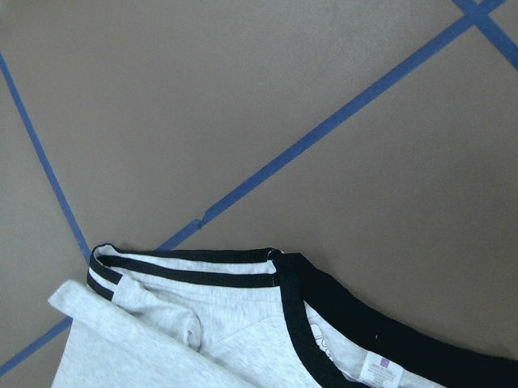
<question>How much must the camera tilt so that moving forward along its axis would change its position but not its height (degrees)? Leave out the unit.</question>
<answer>67</answer>
